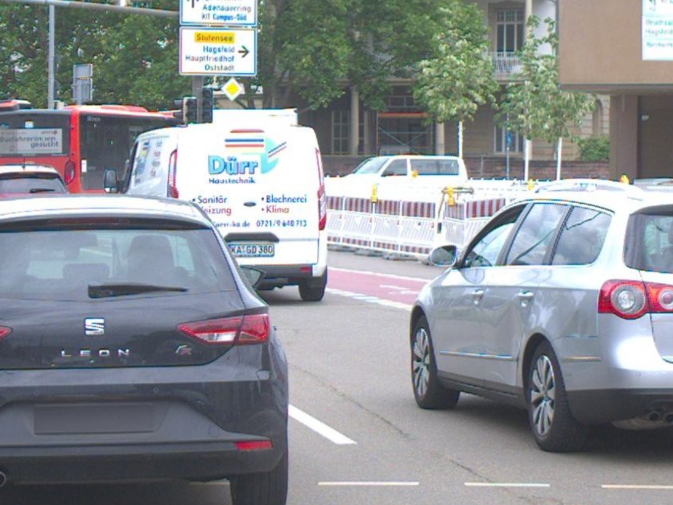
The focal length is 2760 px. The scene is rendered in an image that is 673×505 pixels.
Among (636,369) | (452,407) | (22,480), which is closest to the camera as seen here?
(22,480)

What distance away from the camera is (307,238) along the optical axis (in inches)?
1167

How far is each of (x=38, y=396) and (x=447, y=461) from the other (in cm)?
475

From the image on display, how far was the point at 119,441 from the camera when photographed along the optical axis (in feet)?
36.4

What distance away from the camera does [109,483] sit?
11.0 meters

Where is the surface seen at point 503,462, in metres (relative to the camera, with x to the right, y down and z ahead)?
(0.93, 1.16, 15.42)

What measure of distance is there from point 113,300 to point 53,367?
1.19ft

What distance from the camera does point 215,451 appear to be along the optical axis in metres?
11.1

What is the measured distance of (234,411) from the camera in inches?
440

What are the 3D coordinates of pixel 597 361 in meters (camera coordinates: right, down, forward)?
(1.37, 0.56, 14.59)

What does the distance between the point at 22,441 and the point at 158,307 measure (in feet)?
2.55

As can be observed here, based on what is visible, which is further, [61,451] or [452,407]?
[452,407]

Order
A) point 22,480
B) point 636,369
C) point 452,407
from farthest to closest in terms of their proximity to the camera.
point 452,407 > point 636,369 > point 22,480

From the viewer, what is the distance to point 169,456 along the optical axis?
11109mm

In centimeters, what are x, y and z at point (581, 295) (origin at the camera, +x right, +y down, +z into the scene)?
(133, 23, 1503)

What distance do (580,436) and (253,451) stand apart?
4.09m

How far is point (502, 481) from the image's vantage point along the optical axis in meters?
14.5

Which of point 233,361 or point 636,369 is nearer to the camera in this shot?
point 233,361

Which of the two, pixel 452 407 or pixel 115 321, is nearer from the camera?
pixel 115 321

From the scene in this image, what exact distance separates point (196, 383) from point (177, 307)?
329 mm

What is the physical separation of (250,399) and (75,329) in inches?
30.1

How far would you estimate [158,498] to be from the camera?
11077mm

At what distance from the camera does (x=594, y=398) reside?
14.7m
